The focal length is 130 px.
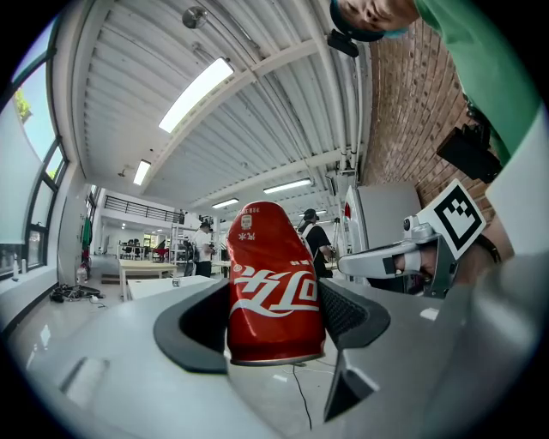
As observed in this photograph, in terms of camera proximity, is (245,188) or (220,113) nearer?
(220,113)

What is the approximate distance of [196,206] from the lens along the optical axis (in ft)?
13.955

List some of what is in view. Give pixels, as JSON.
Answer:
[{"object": "can", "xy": [273, 295]}]

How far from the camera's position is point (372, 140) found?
1368 mm

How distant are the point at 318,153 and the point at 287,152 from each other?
623mm

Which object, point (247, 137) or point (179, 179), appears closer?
point (247, 137)

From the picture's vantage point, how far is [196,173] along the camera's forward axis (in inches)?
108.09

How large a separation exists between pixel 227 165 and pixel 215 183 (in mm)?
888

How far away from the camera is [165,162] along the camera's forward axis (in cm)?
214.8

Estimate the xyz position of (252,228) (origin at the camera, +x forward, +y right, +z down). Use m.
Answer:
(0.126, -0.020, 0.010)

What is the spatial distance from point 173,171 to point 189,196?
5.203 feet

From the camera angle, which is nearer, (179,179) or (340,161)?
(340,161)

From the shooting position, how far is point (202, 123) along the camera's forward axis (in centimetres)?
151.9

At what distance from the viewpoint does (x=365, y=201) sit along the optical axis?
0.841 metres

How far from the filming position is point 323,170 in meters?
2.886

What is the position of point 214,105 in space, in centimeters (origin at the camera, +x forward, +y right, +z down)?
(112.5, -67.2, -131.0)

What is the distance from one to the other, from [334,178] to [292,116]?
191.6cm

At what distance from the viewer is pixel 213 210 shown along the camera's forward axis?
4.936 meters
